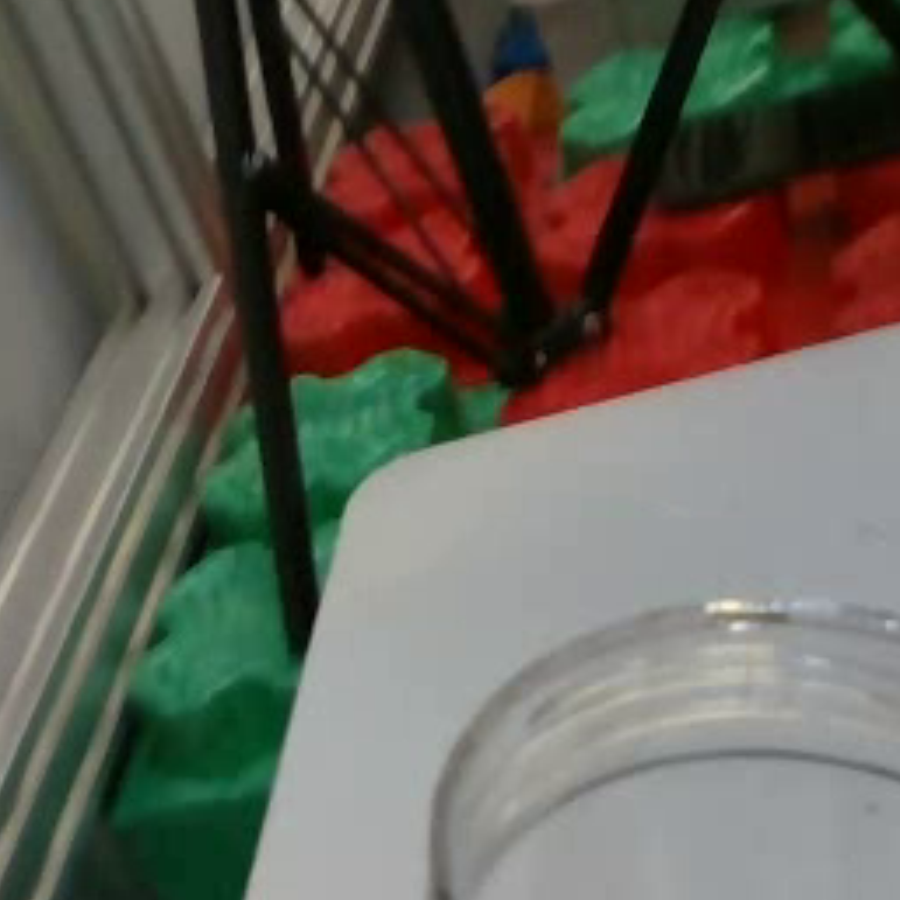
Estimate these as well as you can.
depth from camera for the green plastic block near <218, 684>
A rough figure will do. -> 85 cm
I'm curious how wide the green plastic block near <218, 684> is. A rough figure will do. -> 7 cm
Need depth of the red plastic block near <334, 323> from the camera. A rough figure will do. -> 107 cm
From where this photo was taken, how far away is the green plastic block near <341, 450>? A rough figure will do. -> 96 cm
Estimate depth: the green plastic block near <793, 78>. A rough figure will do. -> 112 cm
